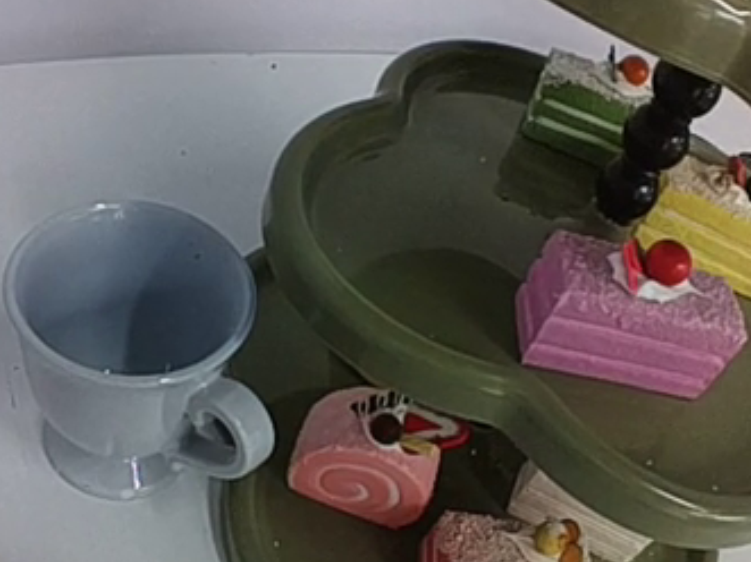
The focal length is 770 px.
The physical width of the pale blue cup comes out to 8.0 cm.
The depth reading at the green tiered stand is 24.6 cm.
